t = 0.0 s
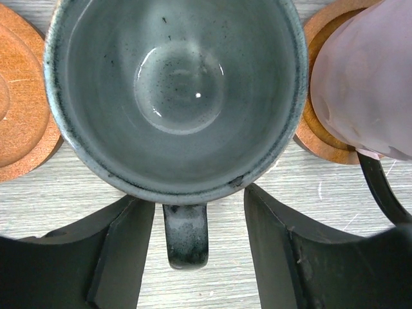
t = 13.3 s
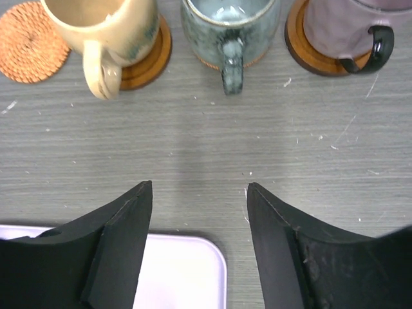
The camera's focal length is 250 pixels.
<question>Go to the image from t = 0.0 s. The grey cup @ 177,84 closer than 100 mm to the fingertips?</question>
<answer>Yes.</answer>
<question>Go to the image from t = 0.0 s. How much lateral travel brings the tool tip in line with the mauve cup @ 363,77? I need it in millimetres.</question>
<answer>Right by 72 mm.</answer>
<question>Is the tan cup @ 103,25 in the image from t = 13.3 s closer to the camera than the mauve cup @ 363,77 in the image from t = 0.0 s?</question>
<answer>No.</answer>
